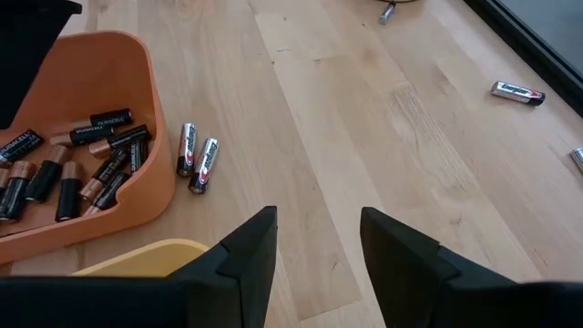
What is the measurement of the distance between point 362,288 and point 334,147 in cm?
12.4

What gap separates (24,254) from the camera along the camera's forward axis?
202 mm

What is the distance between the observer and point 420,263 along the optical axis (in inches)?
2.60

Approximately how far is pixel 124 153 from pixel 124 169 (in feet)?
0.05

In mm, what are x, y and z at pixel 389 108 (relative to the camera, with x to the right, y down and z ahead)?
(99, -58, 306)

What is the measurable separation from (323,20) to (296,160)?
0.719 ft

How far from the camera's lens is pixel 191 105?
11.61 inches

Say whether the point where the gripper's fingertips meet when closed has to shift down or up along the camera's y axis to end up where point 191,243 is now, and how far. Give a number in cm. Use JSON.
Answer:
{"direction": "down", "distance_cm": 2.0}

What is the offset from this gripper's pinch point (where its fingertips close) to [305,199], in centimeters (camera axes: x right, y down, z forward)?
(-0.1, 1.0, 13.9)

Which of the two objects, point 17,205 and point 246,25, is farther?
point 246,25

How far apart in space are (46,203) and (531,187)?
0.41 m

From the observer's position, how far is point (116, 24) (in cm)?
35.5

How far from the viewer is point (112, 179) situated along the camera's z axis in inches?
9.37

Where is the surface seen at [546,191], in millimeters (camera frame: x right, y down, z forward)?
(227, 24, 264)

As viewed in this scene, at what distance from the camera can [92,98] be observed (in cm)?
26.0

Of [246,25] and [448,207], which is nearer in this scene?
[448,207]

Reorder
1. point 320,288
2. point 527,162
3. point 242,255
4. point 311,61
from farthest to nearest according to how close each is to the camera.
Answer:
point 311,61, point 527,162, point 320,288, point 242,255

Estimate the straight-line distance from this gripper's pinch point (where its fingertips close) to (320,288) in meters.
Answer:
0.12

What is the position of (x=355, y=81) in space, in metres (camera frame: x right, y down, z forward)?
(0.068, -0.092, 0.324)

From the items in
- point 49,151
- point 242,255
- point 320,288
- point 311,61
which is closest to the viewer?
point 242,255

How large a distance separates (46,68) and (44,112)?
4.5cm

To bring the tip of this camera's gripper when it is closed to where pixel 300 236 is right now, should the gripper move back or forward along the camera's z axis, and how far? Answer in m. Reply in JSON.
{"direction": "forward", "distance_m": 0.122}

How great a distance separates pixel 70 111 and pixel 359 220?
27.1 cm

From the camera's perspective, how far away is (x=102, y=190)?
23.3 centimetres

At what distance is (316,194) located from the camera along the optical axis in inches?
9.86

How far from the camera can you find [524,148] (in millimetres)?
288
